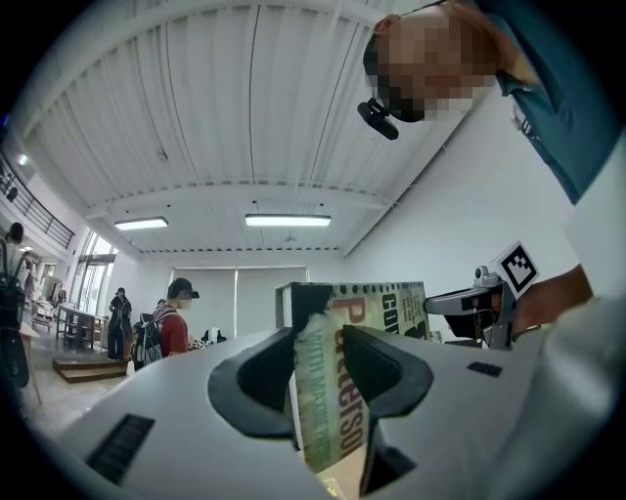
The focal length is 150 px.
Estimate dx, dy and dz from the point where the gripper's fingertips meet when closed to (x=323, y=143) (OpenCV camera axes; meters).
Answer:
(0.086, -1.213, 1.243)

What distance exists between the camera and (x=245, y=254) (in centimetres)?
324.4

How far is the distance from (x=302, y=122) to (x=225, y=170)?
1.01m

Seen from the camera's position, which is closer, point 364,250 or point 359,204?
point 359,204

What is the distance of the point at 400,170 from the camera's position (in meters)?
1.72

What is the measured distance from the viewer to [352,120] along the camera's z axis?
114.2cm

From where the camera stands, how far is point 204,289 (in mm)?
2842

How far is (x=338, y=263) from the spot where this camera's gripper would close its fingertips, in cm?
363.1

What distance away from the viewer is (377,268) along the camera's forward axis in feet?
8.57

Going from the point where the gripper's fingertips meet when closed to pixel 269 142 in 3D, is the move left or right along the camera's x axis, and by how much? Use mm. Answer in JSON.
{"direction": "left", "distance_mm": 463}

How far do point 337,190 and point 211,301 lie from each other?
3.35m

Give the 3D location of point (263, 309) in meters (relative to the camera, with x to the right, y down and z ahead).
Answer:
(-1.103, 1.241, 3.004)

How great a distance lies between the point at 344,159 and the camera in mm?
1561

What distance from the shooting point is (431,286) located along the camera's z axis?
1.55 metres

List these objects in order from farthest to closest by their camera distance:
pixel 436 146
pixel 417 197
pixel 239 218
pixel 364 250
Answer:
pixel 364 250 > pixel 239 218 > pixel 417 197 > pixel 436 146

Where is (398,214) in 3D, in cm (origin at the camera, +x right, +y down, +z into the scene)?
(128.7, -58.2, 204.6)

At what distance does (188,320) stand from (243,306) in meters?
1.32

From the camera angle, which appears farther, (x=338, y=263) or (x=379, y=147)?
(x=338, y=263)

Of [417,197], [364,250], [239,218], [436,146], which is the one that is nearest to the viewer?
[436,146]

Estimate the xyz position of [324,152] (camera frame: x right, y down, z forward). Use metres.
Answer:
(0.110, -1.112, 1.462)

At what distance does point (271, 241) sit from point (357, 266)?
196.3cm

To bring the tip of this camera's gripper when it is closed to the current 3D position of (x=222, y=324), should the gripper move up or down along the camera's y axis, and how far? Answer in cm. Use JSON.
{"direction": "down", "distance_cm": 149.4}

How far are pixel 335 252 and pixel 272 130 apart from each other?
119.44 inches

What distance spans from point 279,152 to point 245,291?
2822 millimetres

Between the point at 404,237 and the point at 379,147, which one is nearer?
the point at 379,147

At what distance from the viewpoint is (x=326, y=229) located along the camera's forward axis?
2.88 metres

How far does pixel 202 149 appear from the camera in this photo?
1141mm
